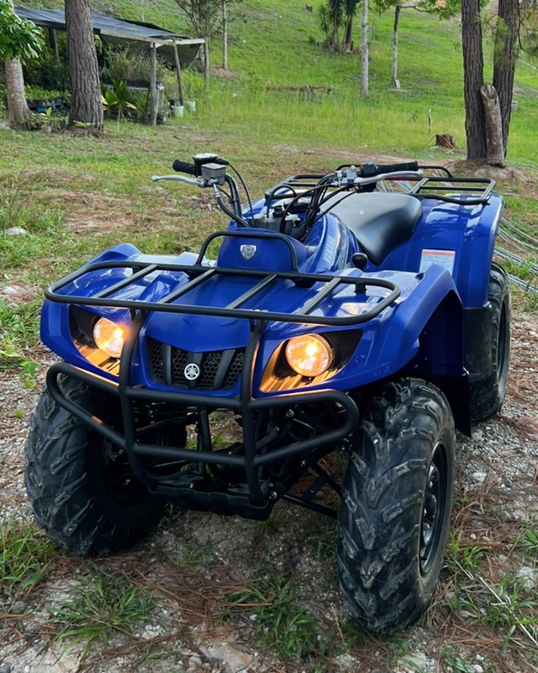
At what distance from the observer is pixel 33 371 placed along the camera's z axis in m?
3.98

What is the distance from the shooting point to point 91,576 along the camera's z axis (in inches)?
97.0

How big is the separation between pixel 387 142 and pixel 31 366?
15.0 meters

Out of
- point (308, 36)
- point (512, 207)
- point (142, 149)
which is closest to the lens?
point (512, 207)

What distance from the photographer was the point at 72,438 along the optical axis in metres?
2.33

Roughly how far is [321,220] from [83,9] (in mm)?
12729

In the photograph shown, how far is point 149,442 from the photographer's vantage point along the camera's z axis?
8.30 ft

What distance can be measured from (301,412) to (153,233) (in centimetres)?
486

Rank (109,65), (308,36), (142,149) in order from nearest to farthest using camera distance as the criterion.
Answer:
1. (142,149)
2. (109,65)
3. (308,36)

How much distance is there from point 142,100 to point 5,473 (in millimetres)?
16534

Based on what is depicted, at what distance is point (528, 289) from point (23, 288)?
12.6ft

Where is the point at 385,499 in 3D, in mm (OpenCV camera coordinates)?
(330, 460, 1989)

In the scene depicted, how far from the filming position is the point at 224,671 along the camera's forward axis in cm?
209

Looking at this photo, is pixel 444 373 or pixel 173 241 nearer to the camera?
pixel 444 373

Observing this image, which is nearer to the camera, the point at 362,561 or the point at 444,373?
the point at 362,561

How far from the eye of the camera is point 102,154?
36.8ft

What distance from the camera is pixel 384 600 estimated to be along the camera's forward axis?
204cm

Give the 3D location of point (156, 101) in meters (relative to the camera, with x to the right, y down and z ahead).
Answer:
(-2.76, -5.75, 17.20)

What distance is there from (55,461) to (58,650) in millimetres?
576

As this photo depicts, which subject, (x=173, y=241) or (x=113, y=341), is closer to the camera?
(x=113, y=341)

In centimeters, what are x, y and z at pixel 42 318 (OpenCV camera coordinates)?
(-74, -6, 229)

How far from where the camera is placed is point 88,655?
7.02 ft

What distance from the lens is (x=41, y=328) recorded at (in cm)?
225
